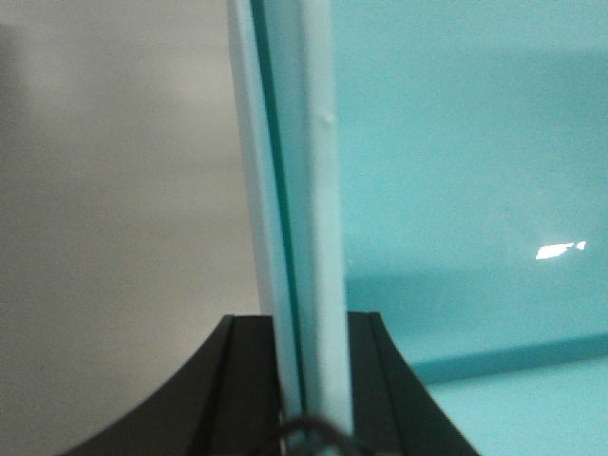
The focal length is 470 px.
**Question:** For this image, is the camera closer to the spot at pixel column 331, row 398 or not, when compared with the spot at pixel column 458, row 405? Return a boolean.
**Answer:** True

**Question:** I need to know: is the spot at pixel column 163, row 389 nearer the camera than the spot at pixel column 539, row 171 is? Return a boolean.
**Answer:** True

**Question:** How far is the spot at pixel column 307, row 110 from where the picture was taken? I need it in cm.
**Answer:** 7.8 cm

**Question:** What is the Euclidean distance between the spot at pixel column 307, row 110 and the spot at pixel column 458, row 405? I need it in cm.
**Answer:** 17.7 cm

**Question:** Along the viewing direction, how far away is the spot at pixel column 370, row 424? I need it in cm.
**Answer:** 6.9 cm

**Question:** Is the spot at pixel column 211, row 427 at less than 10 cm from the camera? Return a boolean.
**Answer:** True

